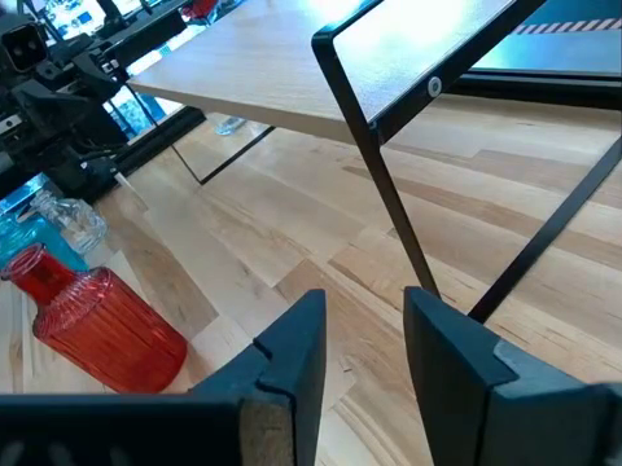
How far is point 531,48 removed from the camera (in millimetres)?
405

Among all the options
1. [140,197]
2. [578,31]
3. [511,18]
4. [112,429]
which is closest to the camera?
[112,429]

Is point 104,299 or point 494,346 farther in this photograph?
point 104,299

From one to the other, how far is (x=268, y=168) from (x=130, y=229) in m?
0.199

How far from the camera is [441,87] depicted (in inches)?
6.53

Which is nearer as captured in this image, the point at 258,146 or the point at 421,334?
the point at 421,334

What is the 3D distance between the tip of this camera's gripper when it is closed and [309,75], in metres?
0.147

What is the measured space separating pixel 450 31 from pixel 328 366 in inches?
7.72

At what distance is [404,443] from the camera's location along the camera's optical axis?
0.682ft

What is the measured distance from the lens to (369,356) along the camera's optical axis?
0.832 ft

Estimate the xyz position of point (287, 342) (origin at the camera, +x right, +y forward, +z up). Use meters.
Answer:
(-0.004, 0.074, -0.019)

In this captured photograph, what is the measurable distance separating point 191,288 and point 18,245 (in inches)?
8.29

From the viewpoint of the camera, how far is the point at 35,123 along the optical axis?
0.467 meters

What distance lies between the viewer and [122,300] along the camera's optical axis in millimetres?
288

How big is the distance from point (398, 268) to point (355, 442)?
0.393ft

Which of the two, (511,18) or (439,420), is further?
(511,18)

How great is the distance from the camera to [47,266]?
0.896 ft

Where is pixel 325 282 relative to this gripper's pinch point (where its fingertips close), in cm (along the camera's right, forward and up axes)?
(-0.3, 20.8, -1.9)

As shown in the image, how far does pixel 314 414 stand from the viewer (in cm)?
8.0

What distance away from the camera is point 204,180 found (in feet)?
1.809

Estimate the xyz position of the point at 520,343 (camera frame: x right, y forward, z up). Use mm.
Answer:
(111, 218, -59)

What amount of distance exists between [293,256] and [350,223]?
5.6 cm

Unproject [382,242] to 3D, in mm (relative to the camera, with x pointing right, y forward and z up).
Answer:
(55, 320, -7)

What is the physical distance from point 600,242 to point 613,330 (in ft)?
0.196

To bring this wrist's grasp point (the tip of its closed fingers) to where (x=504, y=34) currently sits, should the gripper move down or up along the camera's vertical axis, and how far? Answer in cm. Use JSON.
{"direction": "up", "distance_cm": 10.4}

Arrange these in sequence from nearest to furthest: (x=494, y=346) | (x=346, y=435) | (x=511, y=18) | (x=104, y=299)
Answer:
1. (x=494, y=346)
2. (x=511, y=18)
3. (x=346, y=435)
4. (x=104, y=299)

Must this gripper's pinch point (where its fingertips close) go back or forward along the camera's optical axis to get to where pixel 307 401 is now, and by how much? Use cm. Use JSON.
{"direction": "back", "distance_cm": 3.9}
